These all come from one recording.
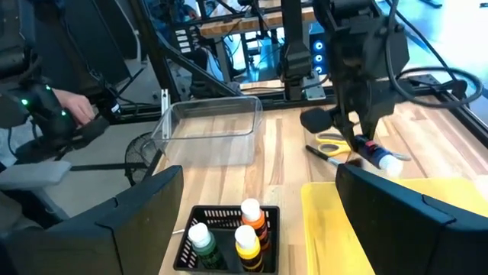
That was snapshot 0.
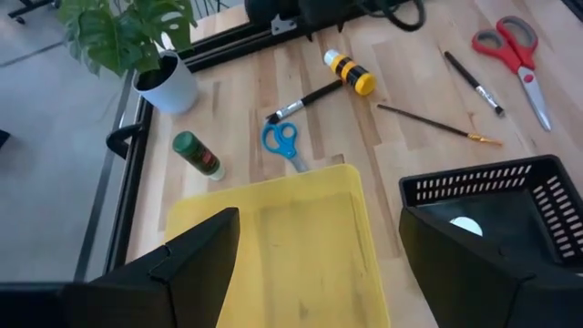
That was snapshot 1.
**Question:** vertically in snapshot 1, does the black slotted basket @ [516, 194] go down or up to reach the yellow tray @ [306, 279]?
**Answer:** down

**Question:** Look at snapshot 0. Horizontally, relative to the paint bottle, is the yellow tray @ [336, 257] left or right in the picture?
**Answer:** right

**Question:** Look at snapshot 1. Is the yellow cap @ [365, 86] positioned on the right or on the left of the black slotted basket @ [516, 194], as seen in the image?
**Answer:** left

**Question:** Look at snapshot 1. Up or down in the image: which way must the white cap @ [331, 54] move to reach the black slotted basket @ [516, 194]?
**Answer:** down

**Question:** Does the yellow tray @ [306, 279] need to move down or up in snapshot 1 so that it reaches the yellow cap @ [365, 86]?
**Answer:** up

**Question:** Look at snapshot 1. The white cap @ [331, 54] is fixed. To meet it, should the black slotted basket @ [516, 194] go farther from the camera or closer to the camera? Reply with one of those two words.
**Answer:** farther

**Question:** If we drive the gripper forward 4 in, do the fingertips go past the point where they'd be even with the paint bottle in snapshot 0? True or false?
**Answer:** false

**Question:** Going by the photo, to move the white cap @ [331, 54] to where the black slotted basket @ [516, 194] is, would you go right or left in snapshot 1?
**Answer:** right

